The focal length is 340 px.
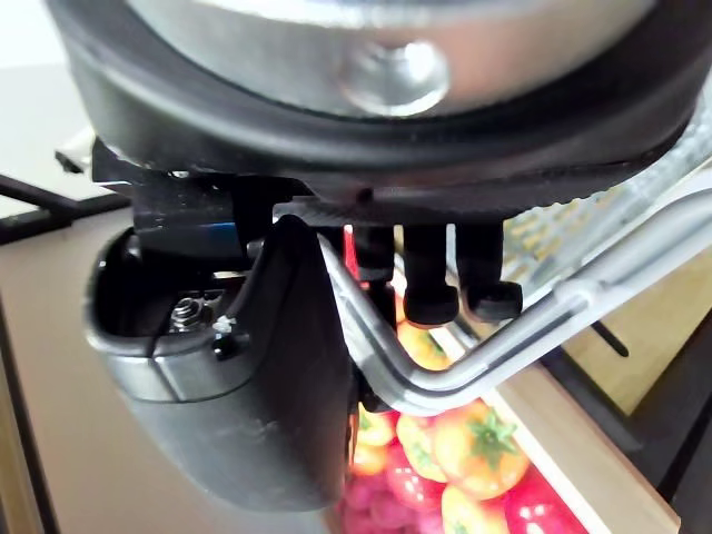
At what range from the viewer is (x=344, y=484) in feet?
0.320

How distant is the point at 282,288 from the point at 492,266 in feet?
0.276

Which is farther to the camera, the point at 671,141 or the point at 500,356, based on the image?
the point at 500,356

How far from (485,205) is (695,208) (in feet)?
0.206

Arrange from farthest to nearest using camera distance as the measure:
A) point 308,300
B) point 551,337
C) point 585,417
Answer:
1. point 585,417
2. point 551,337
3. point 308,300

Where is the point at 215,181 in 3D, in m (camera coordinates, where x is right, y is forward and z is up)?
(-0.028, 0.063, 0.017)

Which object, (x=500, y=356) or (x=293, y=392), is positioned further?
(x=500, y=356)

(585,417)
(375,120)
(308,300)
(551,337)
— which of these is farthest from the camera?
(585,417)

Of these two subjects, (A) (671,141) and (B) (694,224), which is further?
(B) (694,224)

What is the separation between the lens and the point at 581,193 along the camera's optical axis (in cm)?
6.6

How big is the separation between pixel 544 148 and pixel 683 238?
2.89 inches

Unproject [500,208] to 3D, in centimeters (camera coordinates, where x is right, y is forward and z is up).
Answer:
(3.0, 7.5, 1.4)

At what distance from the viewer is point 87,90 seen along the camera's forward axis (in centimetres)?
4.5

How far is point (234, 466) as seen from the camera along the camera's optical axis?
0.211 ft

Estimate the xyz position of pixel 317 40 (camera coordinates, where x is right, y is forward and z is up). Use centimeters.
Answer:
(-0.5, 3.8, 2.6)

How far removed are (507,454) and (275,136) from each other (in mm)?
284

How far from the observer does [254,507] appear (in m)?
0.079

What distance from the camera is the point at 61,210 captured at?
2.447ft

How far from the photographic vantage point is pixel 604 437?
0.229m

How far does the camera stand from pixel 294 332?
2.48 inches

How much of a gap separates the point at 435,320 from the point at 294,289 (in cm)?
7.9

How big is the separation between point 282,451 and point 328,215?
56mm

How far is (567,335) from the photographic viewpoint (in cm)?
10.4
